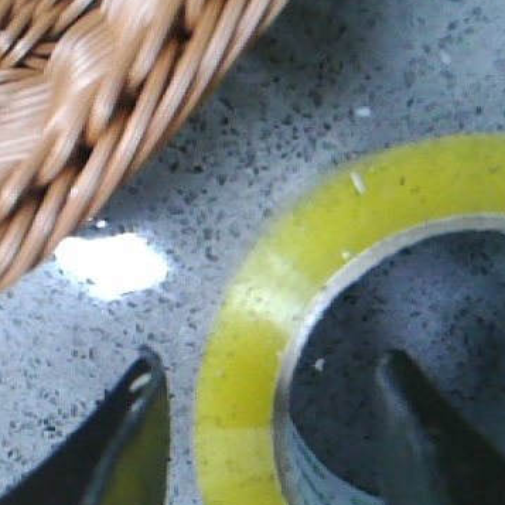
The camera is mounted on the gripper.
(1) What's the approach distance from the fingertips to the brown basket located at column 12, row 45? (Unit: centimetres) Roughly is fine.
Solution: 7 centimetres along the approach axis.
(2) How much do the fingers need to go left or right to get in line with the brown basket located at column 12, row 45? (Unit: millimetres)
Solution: 58 millimetres to the left.
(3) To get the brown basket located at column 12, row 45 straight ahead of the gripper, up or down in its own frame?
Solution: The gripper should go up.
